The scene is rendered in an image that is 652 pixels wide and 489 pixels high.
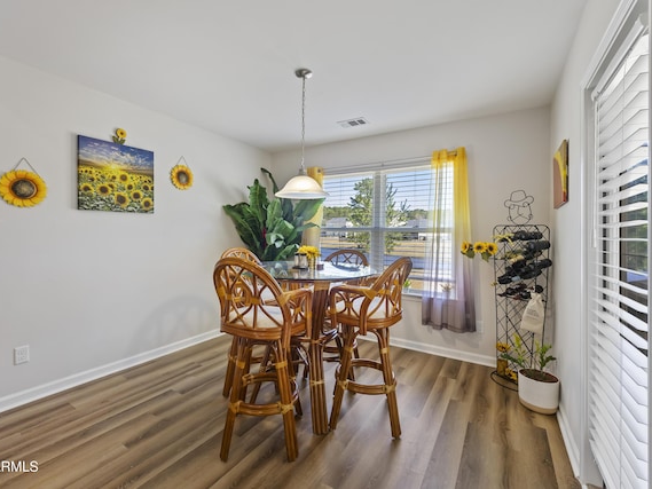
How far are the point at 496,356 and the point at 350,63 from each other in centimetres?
290

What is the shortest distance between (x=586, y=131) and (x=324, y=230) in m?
2.92

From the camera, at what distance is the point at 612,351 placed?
133 cm

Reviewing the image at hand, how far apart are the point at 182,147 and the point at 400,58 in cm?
237

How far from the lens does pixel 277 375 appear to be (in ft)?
5.76

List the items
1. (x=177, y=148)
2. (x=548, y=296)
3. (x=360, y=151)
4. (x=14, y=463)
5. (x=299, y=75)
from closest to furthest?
(x=14, y=463)
(x=299, y=75)
(x=548, y=296)
(x=177, y=148)
(x=360, y=151)

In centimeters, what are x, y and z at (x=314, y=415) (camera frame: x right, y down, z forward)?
(-8, 105, 195)

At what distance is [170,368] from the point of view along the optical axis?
2866 millimetres

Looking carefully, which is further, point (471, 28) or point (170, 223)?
point (170, 223)

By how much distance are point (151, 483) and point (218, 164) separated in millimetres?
3132

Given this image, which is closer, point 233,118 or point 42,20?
point 42,20

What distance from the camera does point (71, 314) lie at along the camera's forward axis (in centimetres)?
249

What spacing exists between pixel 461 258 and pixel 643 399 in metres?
2.25

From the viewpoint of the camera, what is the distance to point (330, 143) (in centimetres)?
411

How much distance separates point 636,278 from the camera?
1247 mm

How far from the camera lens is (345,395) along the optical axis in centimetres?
246

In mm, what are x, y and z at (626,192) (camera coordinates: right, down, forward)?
(1091, -188, 1199)

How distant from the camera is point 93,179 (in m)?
2.59

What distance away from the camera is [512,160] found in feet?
9.99

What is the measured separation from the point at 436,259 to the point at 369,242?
0.86 m

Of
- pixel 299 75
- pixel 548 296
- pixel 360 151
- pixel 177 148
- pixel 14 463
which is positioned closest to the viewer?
pixel 14 463

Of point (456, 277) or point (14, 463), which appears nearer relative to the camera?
point (14, 463)

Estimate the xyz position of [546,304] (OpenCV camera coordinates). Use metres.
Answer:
(1.82, 0.50, 2.71)
